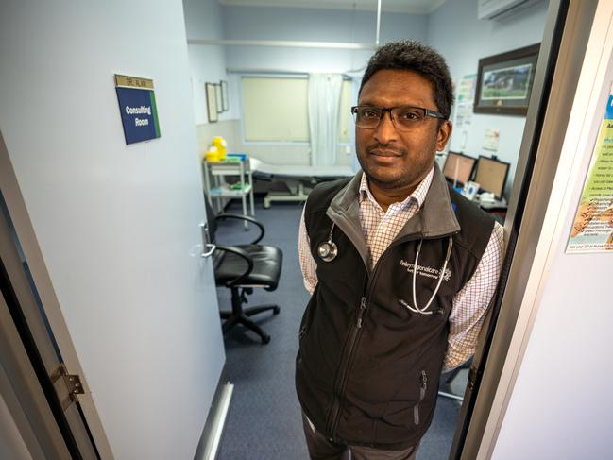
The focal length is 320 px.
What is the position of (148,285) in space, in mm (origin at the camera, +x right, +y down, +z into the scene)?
(-451, 159, 900)

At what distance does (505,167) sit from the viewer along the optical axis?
9.18ft

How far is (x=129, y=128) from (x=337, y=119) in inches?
183

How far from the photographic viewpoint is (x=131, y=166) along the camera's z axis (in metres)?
0.82

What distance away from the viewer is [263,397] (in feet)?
5.63

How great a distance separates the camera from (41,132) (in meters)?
0.55

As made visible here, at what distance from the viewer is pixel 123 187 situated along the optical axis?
30.7 inches

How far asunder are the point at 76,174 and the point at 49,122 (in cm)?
10

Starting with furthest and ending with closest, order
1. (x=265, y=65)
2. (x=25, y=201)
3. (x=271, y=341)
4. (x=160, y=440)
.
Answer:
(x=265, y=65), (x=271, y=341), (x=160, y=440), (x=25, y=201)

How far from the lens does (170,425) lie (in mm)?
1058

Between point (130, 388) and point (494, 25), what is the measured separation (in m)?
4.00

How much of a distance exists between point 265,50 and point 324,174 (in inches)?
81.5

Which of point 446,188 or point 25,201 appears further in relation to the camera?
point 446,188

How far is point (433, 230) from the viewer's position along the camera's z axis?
0.71m

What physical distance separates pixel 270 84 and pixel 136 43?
177 inches

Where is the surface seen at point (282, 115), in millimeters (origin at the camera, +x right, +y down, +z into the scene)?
(-383, -1855, 5113)

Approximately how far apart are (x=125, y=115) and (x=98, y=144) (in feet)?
0.44

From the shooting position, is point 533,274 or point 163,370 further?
point 163,370

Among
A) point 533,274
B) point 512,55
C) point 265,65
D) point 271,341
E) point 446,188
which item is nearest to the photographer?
point 533,274

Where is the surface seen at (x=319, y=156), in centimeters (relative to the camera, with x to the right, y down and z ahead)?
(22, -123, 526)

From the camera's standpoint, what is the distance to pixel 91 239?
26.5 inches

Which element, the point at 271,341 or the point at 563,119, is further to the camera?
the point at 271,341

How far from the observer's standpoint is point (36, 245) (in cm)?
54
